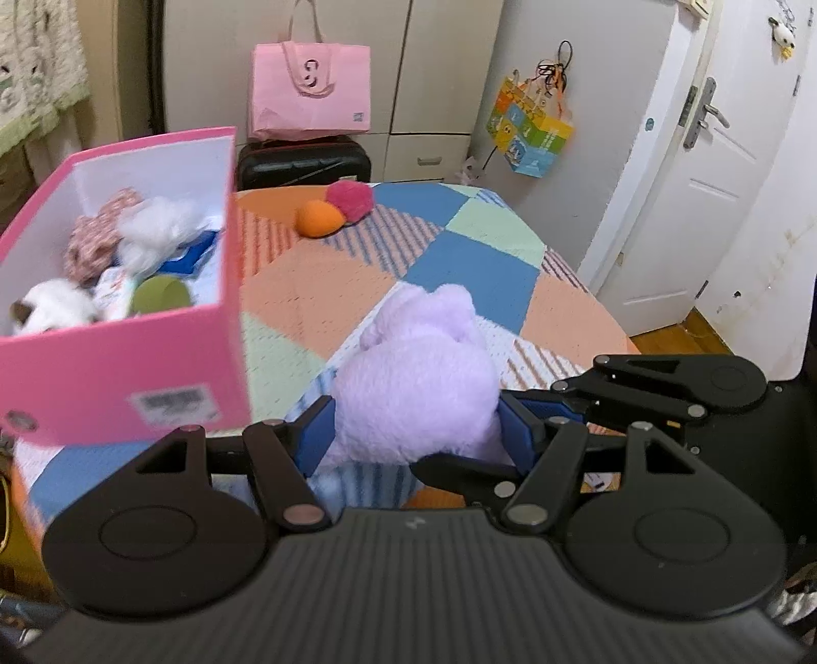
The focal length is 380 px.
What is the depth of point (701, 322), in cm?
147.0
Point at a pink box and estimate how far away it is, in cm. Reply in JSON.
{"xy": [128, 368], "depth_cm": 15.3}
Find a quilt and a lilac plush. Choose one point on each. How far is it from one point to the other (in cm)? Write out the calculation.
Quilt: pixel (480, 256), depth ≈ 42.5 cm
Lilac plush: pixel (424, 378), depth ≈ 14.8 cm
Offset in the image plane ≈ 11.7 cm
Depth offset = 42.5 − 14.8 = 27.7 cm
Distance = √(offset in the image plane² + depth offset²) = √(11.7² + 27.7²) = 30.1 cm
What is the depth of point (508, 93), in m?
0.97
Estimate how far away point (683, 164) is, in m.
0.81
